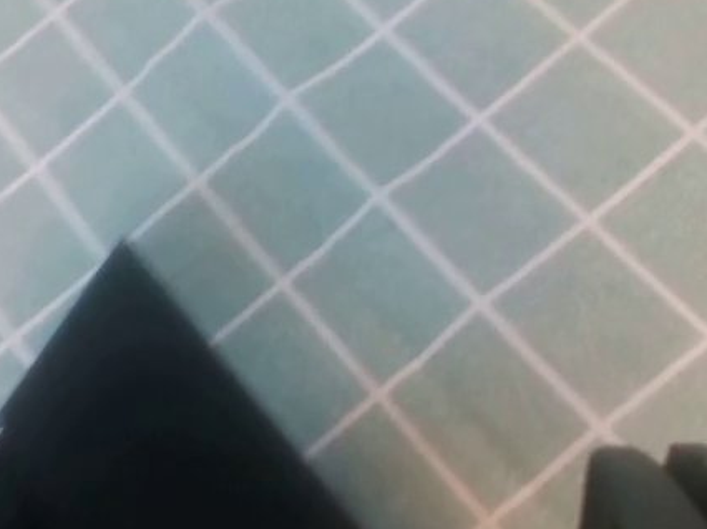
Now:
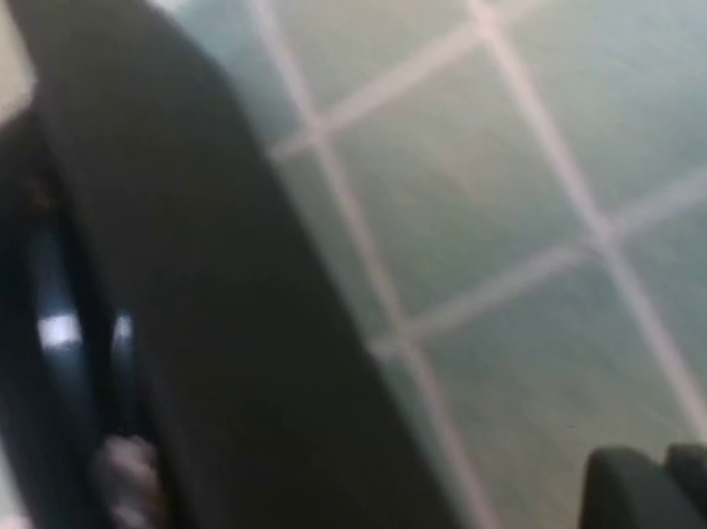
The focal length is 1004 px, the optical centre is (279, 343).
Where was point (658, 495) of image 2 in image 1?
on the gripper
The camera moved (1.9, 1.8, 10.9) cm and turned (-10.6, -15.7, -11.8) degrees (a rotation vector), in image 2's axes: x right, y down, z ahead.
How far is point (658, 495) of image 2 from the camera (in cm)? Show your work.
Same point in image 1: it moves with the camera, so can't triangulate
Estimated depth ≈ 9.9 cm
